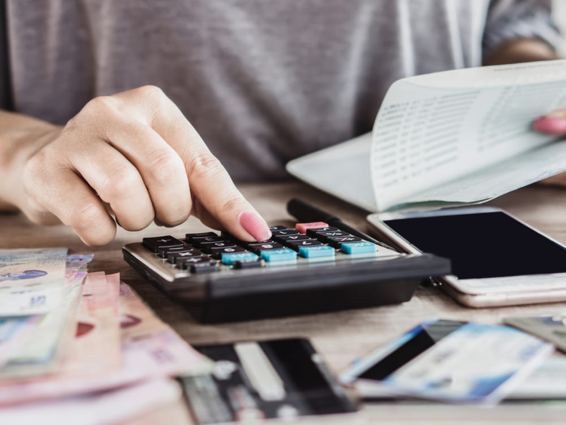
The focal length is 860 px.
the black pen at 327,218 depth (from camera) - 45.9 cm
the calculator at 278,271 distance from lens - 32.6 cm
the spot at pixel 30,1 depth value - 64.2 cm
the spot at pixel 466,345 depth from viewpoint - 31.4 cm
camera-to-spot at pixel 441,325 distance - 33.0 cm
distance from the black pen at 327,218 to the calculator at 278,271 - 13.6 cm
the spot at pixel 449,327 depth - 32.8 cm
Euclidean the spot at pixel 449,327–the spot at pixel 466,345 - 1.6 cm
